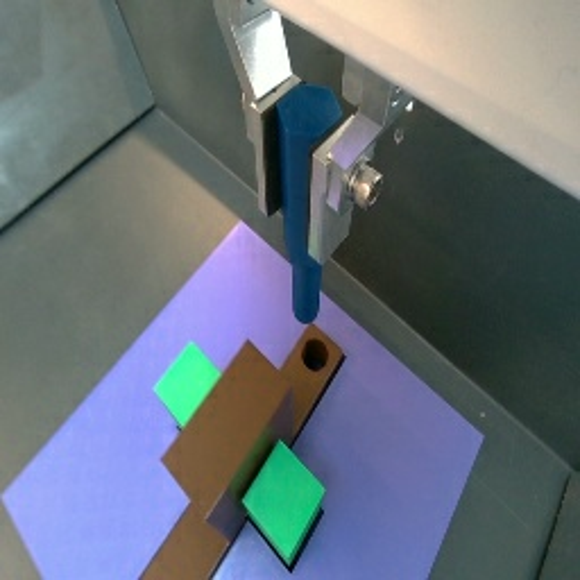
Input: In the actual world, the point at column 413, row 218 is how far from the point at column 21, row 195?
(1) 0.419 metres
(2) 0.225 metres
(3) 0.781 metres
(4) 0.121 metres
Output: (1) 0.419 metres
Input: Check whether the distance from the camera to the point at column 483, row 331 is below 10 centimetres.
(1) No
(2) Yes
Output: (1) No
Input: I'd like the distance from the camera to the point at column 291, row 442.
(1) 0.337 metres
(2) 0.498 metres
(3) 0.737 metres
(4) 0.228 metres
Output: (4) 0.228 metres
